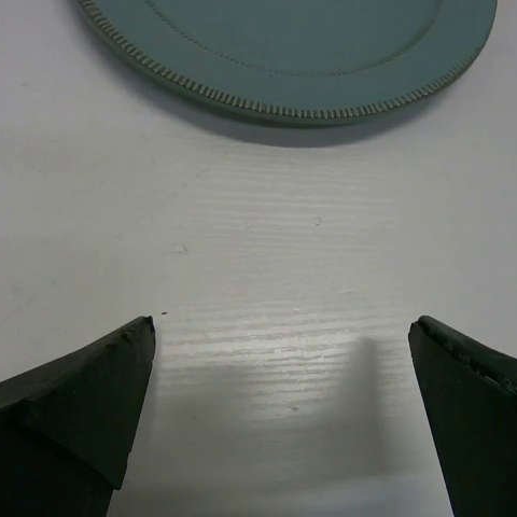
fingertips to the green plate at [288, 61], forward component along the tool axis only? 12.4 centimetres along the approach axis.
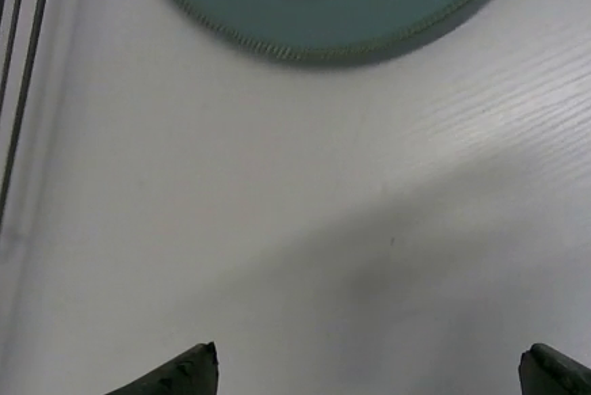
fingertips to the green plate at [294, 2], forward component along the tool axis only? 16.9 centimetres along the approach axis.
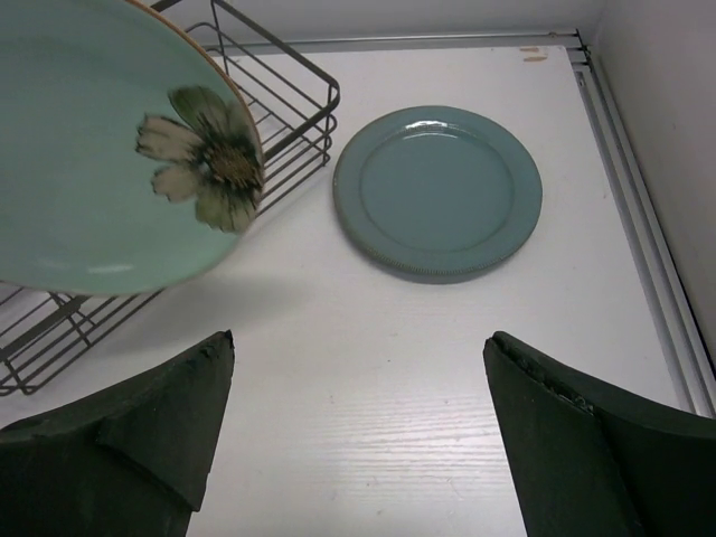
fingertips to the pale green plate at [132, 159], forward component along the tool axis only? 14.5 centimetres along the approach axis.
